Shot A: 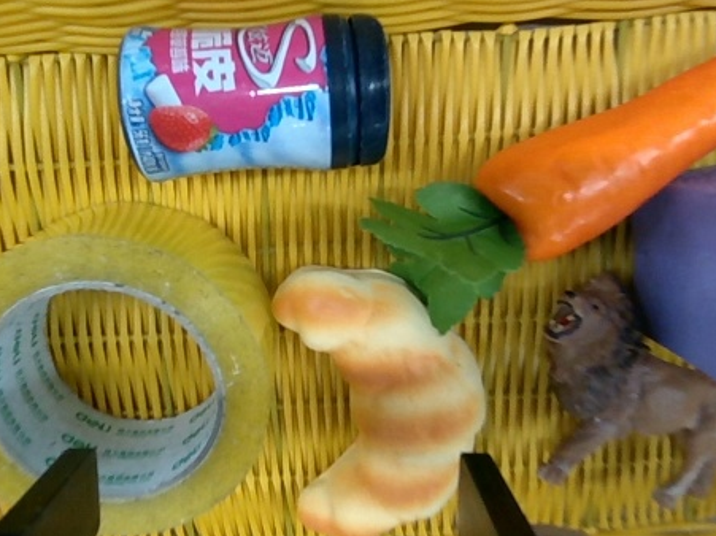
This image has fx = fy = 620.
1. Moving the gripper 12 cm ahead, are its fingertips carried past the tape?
Yes.
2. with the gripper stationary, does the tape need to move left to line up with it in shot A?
No.
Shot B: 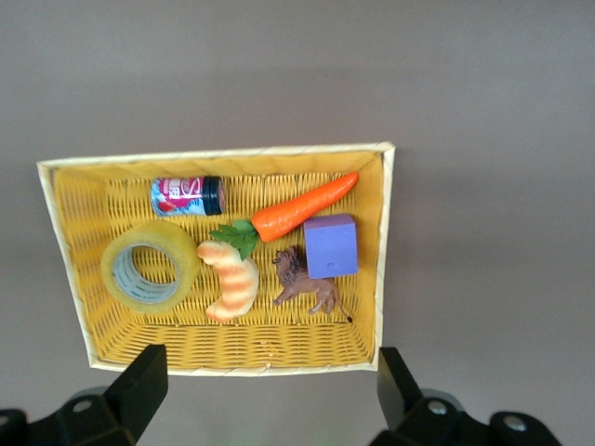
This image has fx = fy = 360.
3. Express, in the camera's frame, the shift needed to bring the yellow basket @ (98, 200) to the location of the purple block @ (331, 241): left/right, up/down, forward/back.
Right by 29.2 cm, then down by 5.0 cm, then back by 3.4 cm.
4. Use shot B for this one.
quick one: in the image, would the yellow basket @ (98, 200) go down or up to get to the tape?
Down.
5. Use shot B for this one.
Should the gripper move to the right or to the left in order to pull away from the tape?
Right.
